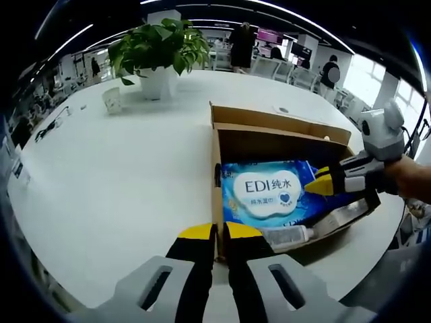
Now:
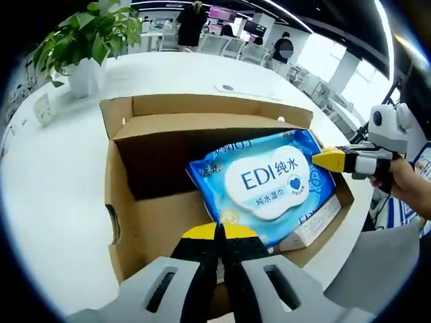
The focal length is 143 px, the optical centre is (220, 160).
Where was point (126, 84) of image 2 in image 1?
[196, 96]
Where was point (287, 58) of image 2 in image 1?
[334, 83]
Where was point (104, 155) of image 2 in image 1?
[184, 147]
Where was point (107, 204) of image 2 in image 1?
[217, 164]
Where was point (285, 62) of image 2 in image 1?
[332, 87]
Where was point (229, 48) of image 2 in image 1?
[280, 72]
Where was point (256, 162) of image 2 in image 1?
moved
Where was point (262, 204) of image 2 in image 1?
moved
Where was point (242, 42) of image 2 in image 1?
[291, 66]
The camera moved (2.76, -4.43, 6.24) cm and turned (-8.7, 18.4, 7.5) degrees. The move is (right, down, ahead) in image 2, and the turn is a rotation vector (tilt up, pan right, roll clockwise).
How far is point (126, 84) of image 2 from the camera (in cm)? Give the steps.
In image 1: (196, 96)
Lens distortion: too large to triangulate
Depth by eye ≈ 32.3 cm
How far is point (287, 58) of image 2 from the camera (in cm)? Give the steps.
In image 1: (334, 83)
Lens distortion: too large to triangulate
Depth by eye ≈ 243.7 cm
